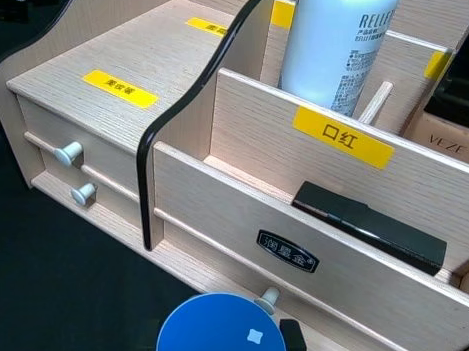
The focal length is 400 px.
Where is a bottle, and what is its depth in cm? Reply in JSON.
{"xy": [345, 9], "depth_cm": 16.5}
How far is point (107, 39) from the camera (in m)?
0.272
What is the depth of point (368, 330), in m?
0.183
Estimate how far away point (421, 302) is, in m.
0.154
